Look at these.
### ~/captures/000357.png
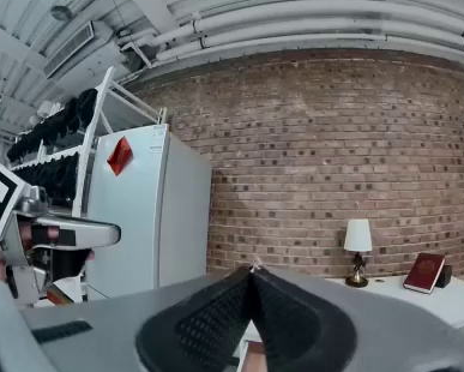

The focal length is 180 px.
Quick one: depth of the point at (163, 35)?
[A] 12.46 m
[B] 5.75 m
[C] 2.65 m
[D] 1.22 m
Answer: [D]
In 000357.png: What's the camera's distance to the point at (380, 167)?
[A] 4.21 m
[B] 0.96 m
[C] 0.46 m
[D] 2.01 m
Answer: [B]
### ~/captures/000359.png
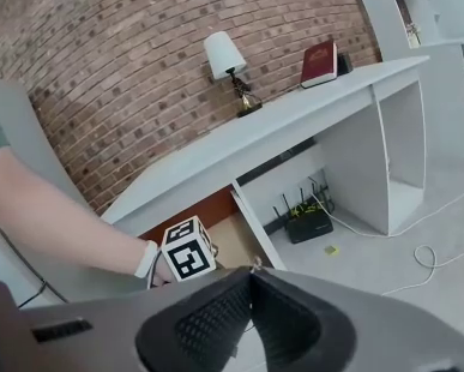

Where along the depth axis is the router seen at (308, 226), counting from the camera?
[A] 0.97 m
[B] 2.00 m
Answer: [A]
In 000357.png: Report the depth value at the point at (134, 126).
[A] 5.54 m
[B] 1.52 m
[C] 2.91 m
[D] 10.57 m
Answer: [B]
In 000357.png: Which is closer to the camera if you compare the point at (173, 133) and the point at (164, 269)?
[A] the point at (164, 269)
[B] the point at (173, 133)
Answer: [A]
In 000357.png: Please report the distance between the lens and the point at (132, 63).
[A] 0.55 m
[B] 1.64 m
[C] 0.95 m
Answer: [B]
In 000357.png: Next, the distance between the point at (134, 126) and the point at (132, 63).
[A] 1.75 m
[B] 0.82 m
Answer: [B]
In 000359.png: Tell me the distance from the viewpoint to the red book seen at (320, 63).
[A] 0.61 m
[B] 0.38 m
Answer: [A]
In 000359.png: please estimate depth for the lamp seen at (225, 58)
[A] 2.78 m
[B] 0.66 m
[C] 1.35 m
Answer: [B]
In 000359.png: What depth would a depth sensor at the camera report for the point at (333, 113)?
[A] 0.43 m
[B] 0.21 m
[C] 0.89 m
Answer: [A]
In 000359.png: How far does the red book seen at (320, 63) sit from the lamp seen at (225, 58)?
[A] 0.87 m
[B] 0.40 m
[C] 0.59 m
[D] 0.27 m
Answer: [B]
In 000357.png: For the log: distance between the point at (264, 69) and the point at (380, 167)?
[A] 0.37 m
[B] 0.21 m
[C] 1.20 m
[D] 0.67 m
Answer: [C]
